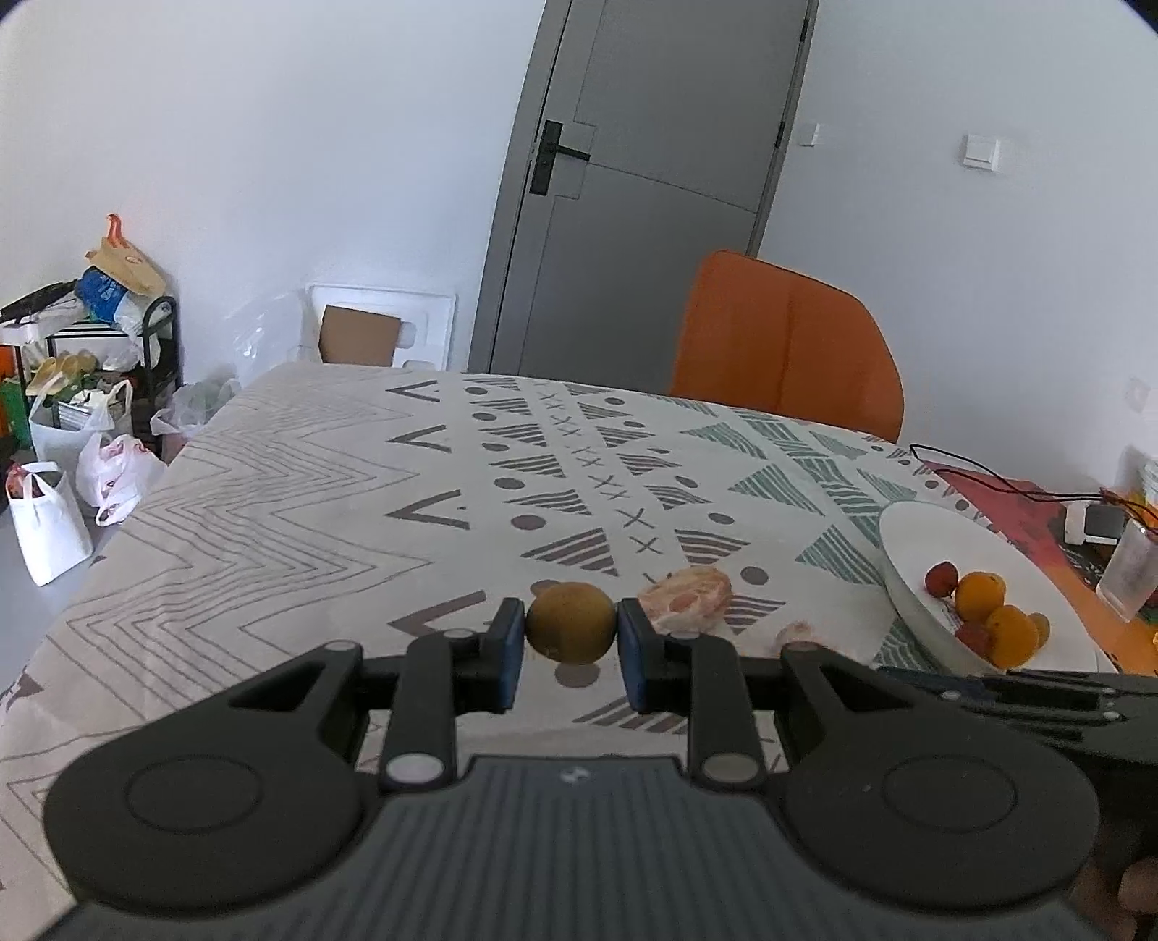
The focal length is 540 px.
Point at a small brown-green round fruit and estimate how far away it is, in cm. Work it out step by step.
Location: (572, 615)
Opposite edges: (570, 583), (570, 664)
Apparent span = 664 - 583 = 81 px
Real span ≈ 2.2 cm
Distance from the camera = focal length · real span / apparent span = 540 · 2.2 / 81 = 14.7 cm
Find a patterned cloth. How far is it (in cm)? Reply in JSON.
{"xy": [375, 507], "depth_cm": 27.3}
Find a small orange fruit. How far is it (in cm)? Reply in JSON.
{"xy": [978, 596], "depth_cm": 27.6}
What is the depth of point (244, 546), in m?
0.22
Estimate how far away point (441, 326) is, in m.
1.55
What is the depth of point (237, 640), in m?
0.17
